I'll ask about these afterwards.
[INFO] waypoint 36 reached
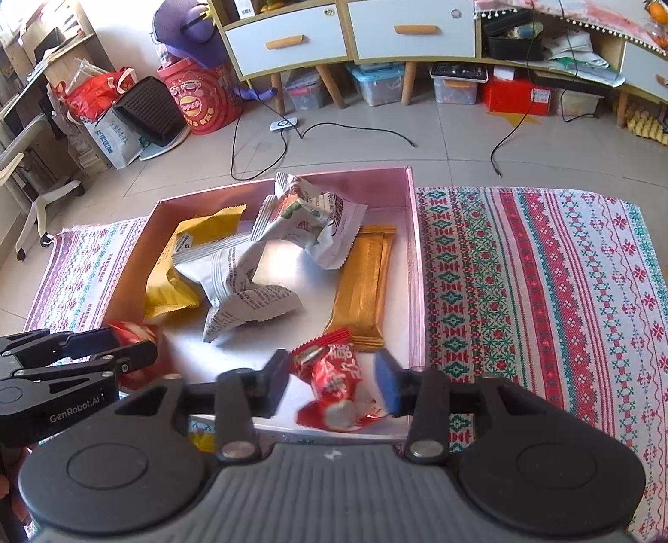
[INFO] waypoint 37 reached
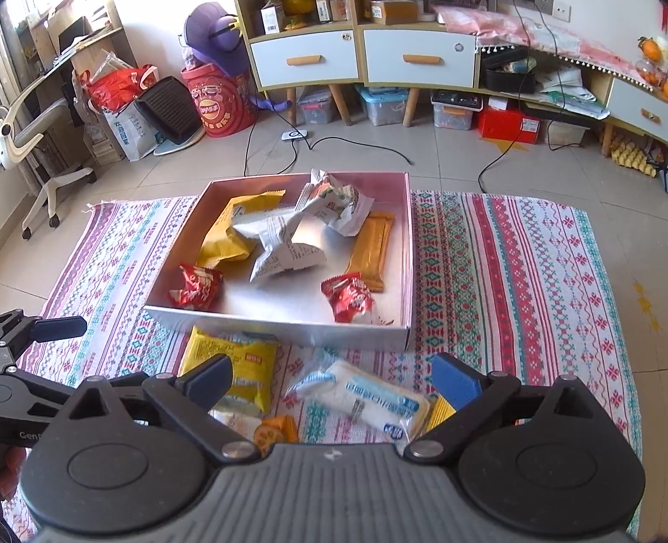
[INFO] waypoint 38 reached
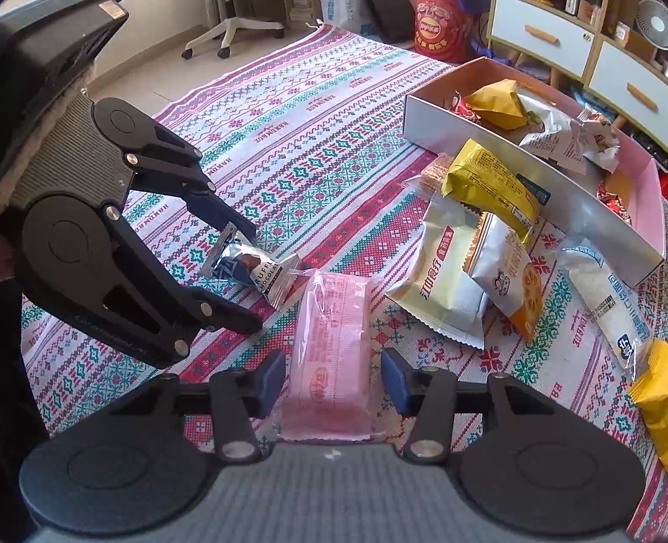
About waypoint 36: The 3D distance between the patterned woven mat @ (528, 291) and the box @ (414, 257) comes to 0.097m.
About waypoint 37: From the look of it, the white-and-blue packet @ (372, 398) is 0.221m from the camera.
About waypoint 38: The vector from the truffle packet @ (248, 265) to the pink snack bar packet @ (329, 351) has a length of 0.081m.
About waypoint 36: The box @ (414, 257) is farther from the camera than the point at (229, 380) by 0.120m.
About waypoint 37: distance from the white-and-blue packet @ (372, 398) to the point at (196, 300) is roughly 0.190m
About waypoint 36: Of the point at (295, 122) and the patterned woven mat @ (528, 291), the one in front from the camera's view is the patterned woven mat @ (528, 291).
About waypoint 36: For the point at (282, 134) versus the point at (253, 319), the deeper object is the point at (282, 134).
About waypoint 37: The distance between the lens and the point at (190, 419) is 0.063m.
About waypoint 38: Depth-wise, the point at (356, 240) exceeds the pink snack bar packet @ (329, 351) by 0.086m.
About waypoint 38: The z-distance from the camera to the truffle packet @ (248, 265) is 0.184m.
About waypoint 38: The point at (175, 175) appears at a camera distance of 0.156m.
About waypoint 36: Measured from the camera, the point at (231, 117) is 1.143m away.
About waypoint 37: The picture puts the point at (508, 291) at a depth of 0.289m.
